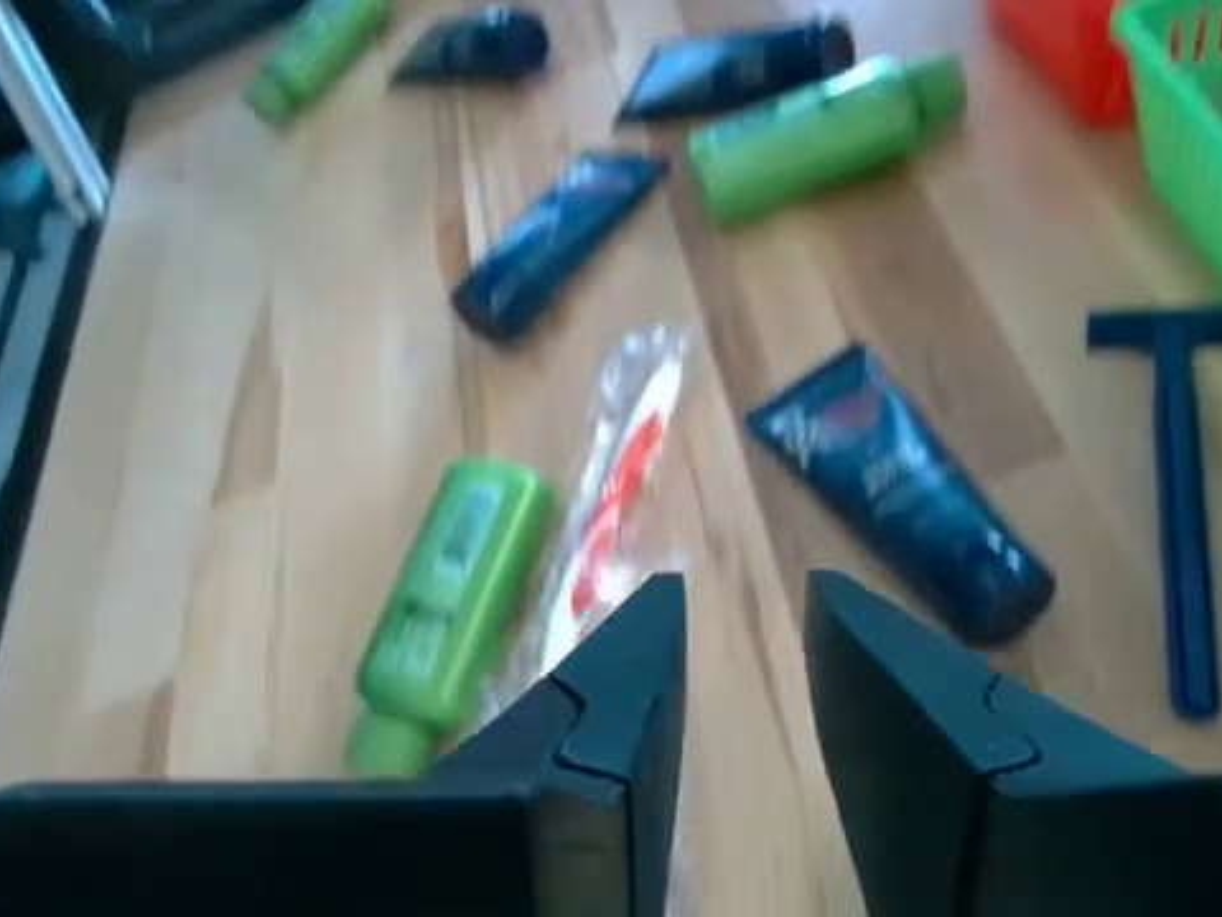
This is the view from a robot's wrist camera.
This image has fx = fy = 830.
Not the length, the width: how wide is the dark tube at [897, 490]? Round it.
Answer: 3cm
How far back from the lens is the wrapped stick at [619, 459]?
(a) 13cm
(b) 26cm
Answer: b
